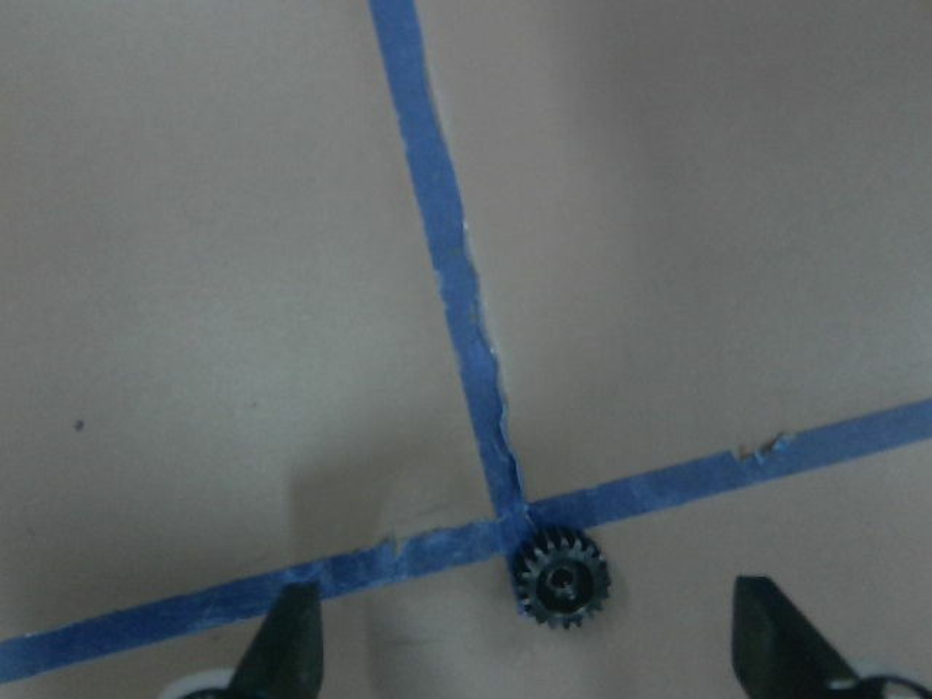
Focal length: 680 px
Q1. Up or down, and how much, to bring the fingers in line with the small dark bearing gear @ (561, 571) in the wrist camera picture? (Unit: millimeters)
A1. up 5 millimetres

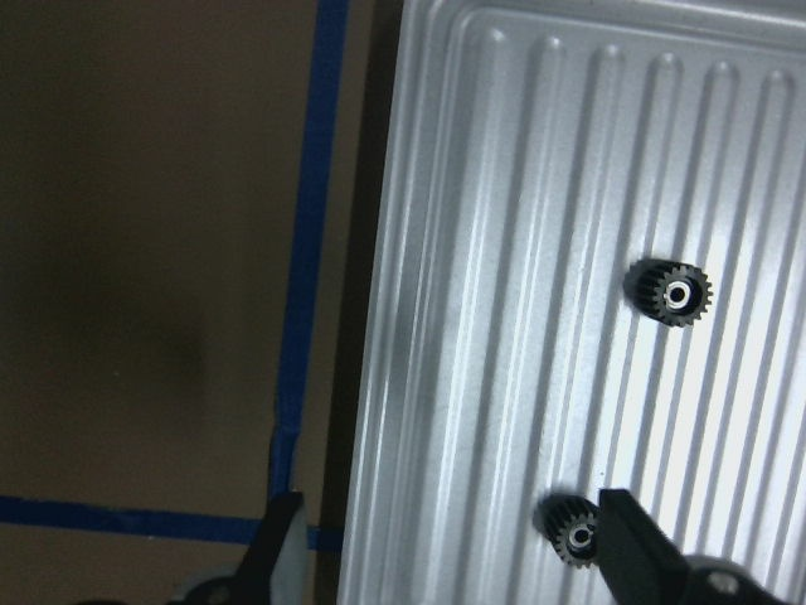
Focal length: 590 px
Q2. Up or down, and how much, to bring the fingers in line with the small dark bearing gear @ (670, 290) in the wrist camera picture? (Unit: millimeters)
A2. up 57 millimetres

